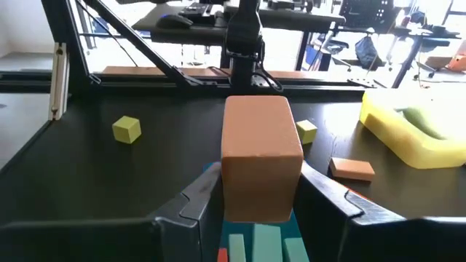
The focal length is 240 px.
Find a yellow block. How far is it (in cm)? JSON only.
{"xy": [127, 126], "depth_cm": 37.0}
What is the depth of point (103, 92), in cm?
51.2
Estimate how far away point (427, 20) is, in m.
2.59
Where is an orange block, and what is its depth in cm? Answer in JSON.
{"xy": [261, 144], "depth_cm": 8.9}
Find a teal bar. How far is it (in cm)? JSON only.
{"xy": [267, 235], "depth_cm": 25.1}
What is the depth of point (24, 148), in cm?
34.9
